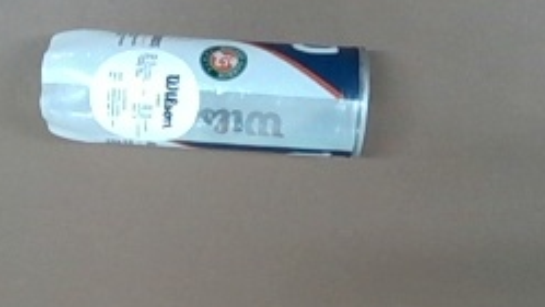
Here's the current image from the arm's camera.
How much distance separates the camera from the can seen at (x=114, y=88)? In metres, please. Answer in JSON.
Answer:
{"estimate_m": 0.541}
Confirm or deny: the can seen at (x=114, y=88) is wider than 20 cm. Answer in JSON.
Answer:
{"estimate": false}
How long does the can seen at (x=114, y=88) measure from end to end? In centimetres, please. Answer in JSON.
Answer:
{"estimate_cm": 20.9}
